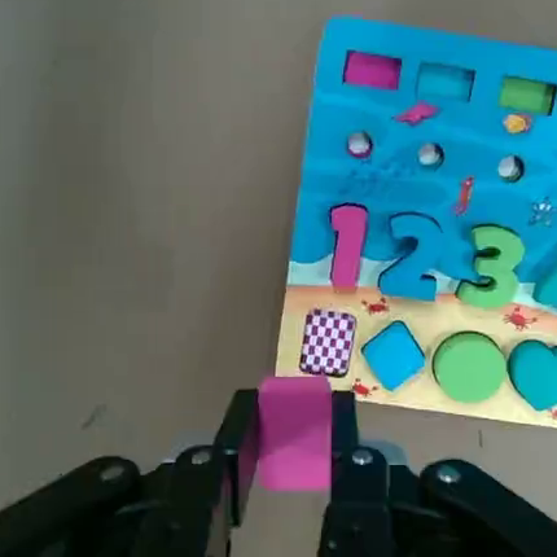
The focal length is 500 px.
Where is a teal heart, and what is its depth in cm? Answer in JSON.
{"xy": [547, 373], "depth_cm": 23.9}
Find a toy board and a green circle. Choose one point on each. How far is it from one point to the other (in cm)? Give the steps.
Toy board: at (512, 253), depth ~ 22.7 cm
Green circle: at (469, 363), depth ~ 23.9 cm
Gap across the image ~ 5.5 cm
Depth gap = 23.9 - 22.7 = 1.2 cm
Total distance = sqrt(gap across the image**2 + depth gap**2) = sqrt(5.5**2 + 1.2**2) = 5.6 cm
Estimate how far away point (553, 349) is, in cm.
24.1
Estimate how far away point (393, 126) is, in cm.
22.2
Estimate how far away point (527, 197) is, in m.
0.228
